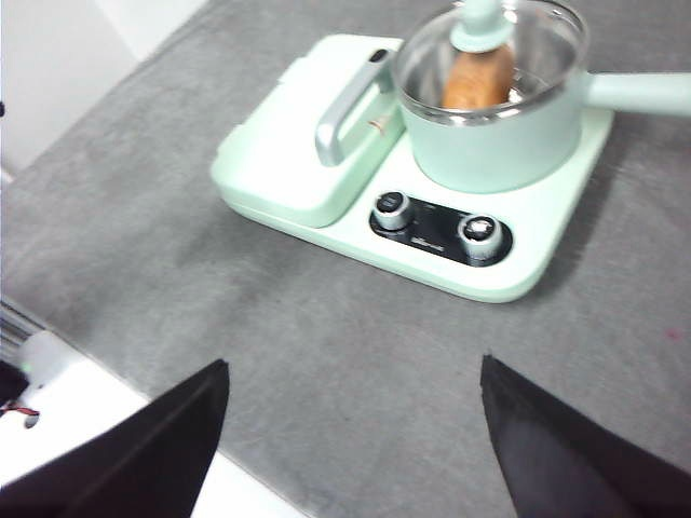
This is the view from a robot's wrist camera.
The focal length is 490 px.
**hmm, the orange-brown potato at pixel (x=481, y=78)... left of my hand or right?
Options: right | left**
right

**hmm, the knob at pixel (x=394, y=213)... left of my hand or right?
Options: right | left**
right

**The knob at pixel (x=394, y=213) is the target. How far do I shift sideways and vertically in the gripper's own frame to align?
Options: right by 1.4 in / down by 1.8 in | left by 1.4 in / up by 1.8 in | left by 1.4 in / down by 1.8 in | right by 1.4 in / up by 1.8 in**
right by 1.4 in / down by 1.8 in

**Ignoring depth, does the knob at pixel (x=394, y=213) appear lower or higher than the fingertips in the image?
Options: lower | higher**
higher

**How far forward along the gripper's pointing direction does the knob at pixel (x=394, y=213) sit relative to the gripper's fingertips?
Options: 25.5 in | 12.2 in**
12.2 in

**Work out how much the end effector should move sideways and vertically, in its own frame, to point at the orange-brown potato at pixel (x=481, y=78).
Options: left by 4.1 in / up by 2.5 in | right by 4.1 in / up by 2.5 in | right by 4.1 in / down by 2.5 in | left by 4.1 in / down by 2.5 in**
right by 4.1 in / up by 2.5 in

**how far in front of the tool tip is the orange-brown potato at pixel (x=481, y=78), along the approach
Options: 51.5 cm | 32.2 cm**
32.2 cm

